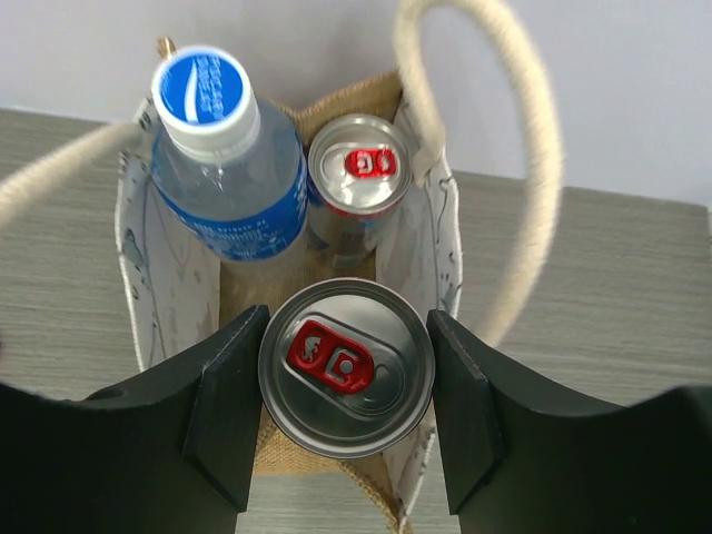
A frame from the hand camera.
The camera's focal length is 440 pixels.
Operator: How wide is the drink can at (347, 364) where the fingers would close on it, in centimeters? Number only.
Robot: 4.9
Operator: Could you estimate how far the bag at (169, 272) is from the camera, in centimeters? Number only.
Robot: 21.6
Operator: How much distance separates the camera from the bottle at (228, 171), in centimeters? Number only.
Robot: 15.2
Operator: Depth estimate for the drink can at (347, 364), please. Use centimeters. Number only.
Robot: 12.2
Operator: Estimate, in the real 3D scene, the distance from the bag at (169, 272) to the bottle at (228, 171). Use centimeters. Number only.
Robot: 8.8
